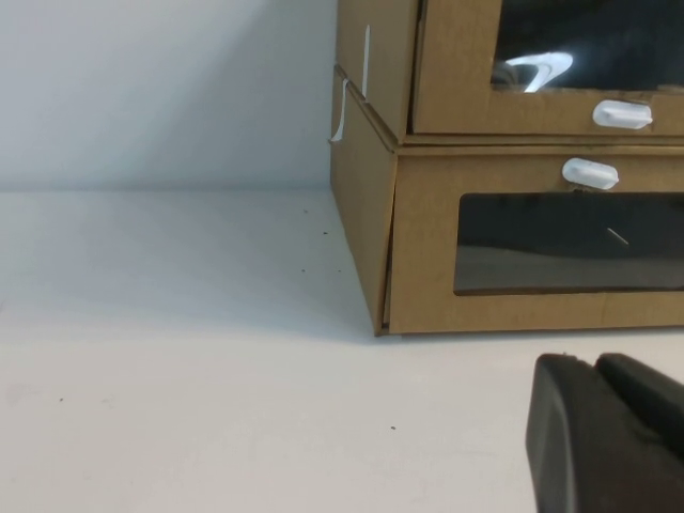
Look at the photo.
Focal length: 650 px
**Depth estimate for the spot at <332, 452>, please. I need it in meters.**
Roughly 0.36 meters.

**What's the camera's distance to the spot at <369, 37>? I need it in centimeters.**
Roughly 49 centimeters.

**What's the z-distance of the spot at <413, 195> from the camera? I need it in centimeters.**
Roughly 41 centimeters.

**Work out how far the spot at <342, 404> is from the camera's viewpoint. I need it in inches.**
Roughly 16 inches.

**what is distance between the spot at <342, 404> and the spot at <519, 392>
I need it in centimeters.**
Roughly 12 centimeters.

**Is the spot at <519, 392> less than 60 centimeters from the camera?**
Yep.

